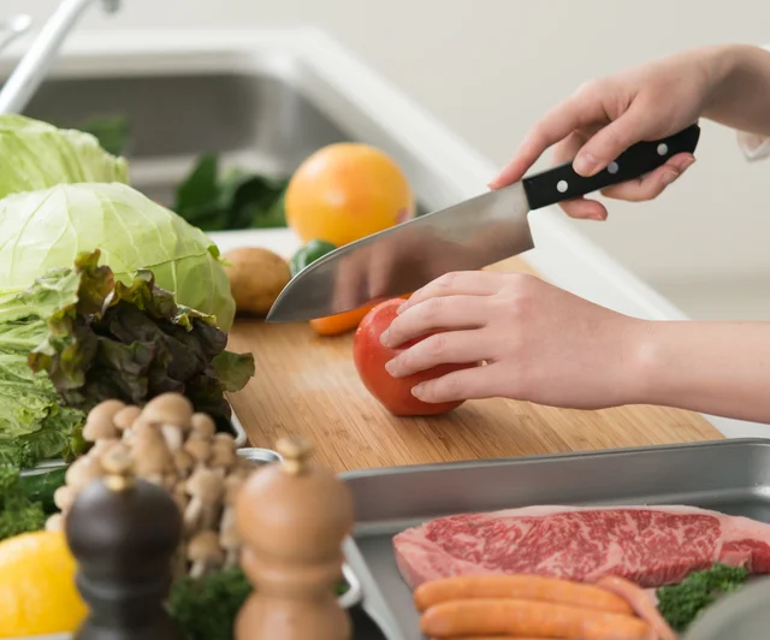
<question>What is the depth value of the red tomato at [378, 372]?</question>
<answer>41 in</answer>
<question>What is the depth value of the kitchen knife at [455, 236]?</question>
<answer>43 in</answer>
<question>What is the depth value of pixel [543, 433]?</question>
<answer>42 in</answer>
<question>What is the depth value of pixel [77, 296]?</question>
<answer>36 in</answer>
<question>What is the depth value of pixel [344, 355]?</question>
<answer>46 in</answer>
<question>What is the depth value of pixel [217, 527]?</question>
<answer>31 in</answer>
